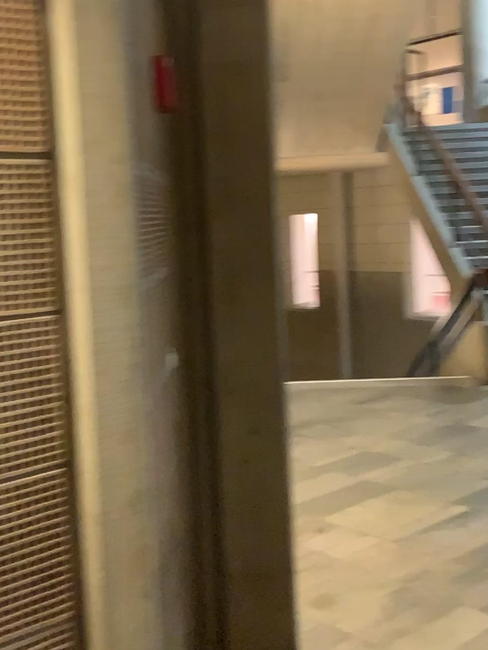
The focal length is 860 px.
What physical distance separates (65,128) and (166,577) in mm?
1182

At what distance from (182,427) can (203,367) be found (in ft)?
0.66

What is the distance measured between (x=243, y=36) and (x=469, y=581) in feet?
7.38

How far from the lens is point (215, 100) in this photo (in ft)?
8.15

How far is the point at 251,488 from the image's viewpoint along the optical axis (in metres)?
2.64

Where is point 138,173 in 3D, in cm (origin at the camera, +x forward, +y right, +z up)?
(219, -27, 39)

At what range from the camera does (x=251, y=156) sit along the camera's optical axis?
2.51 meters

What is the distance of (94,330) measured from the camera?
140cm

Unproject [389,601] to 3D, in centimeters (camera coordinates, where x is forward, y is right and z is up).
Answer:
(328, 54, -103)

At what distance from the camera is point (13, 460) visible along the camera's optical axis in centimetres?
136

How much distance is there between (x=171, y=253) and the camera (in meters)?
2.58

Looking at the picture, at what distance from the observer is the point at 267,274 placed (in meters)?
2.57

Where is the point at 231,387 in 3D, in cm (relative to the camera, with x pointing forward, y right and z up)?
(260, -4, -19)

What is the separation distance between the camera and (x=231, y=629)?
269 centimetres

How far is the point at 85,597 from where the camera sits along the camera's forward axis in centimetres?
146
